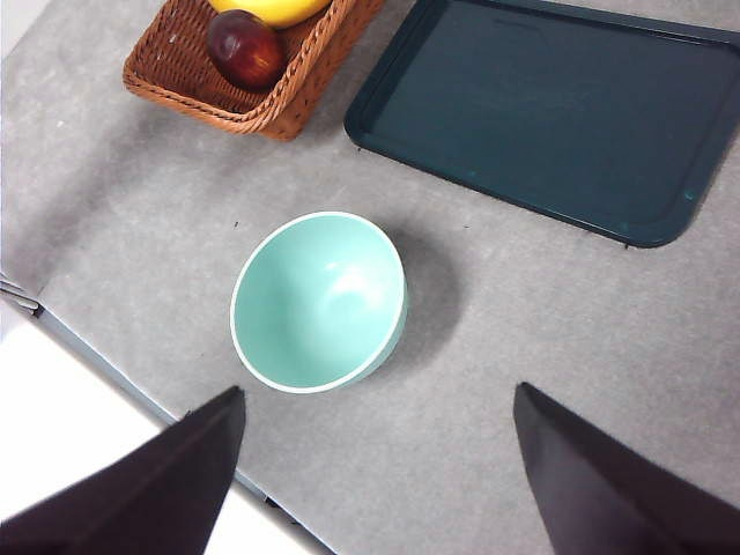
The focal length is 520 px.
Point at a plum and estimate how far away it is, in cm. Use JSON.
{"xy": [245, 49], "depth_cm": 42.6}
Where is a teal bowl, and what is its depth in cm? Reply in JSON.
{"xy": [320, 301], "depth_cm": 37.8}
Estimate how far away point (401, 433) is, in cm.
33.3
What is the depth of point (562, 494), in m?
0.097
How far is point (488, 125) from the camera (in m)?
0.388
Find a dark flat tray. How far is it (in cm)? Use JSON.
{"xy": [555, 110], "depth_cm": 37.4}
